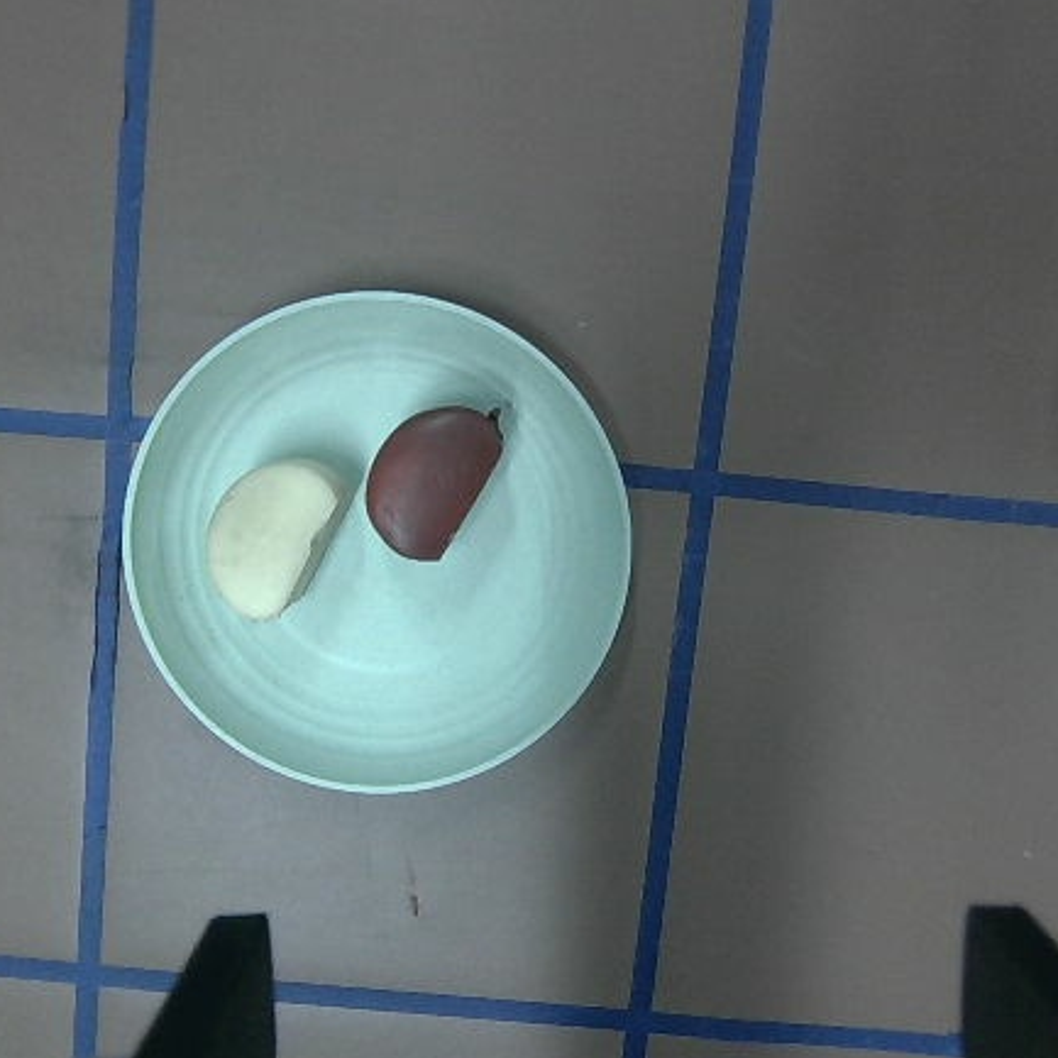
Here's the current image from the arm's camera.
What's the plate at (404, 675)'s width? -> 19.9 cm
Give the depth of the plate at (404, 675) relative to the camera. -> 47.5 cm
